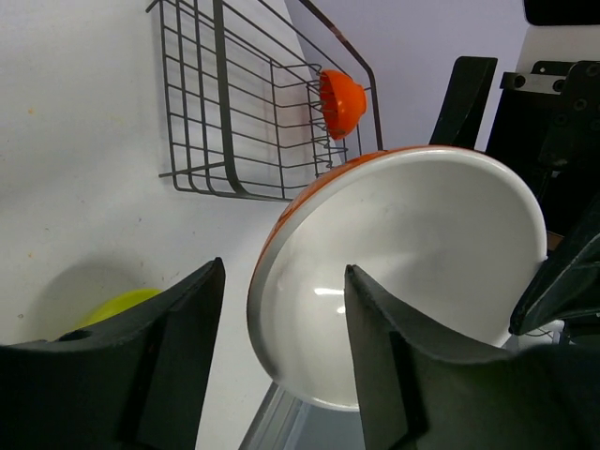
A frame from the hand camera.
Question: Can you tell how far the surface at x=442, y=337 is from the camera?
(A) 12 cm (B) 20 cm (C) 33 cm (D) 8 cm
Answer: (D)

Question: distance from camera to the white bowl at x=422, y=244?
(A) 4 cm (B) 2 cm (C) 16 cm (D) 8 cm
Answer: (C)

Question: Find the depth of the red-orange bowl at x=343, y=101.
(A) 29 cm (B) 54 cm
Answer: (B)

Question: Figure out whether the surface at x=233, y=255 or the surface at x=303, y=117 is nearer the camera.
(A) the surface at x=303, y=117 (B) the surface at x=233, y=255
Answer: (B)

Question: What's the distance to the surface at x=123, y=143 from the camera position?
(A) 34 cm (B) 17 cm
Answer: (A)

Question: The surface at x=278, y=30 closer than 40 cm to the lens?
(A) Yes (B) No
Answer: (B)

